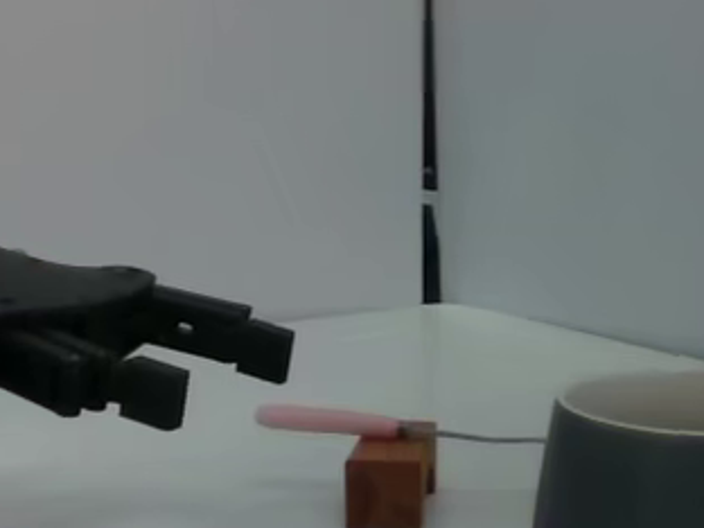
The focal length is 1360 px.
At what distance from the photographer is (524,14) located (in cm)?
92.2

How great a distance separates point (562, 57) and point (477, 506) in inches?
16.59

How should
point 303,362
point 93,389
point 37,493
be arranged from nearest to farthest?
point 93,389 → point 37,493 → point 303,362

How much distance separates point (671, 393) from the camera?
395mm

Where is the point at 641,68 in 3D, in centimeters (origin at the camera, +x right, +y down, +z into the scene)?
(17.6, -11.8, 83.3)

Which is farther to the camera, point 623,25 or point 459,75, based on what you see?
point 459,75

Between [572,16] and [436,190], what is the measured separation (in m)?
0.200

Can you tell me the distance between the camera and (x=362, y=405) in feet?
2.398

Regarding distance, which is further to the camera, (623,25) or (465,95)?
(465,95)

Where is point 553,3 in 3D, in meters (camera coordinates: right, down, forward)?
(0.131, -0.169, 0.896)

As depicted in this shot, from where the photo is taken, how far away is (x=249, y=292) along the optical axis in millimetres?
964

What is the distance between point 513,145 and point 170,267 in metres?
0.250

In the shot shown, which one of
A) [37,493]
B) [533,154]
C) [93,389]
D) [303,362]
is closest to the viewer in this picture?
[93,389]

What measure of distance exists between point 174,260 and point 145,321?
1.437 feet

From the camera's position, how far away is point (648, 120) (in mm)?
833

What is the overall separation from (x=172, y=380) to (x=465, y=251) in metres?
0.577

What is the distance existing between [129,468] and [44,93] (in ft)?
1.122

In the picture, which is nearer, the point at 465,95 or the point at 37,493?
the point at 37,493

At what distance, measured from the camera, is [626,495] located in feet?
1.112

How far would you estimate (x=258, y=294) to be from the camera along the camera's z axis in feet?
3.174

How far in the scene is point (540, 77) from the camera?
0.917 metres

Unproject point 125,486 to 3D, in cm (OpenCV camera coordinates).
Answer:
(-9.9, 9.7, 59.4)

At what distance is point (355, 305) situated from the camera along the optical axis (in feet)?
3.294
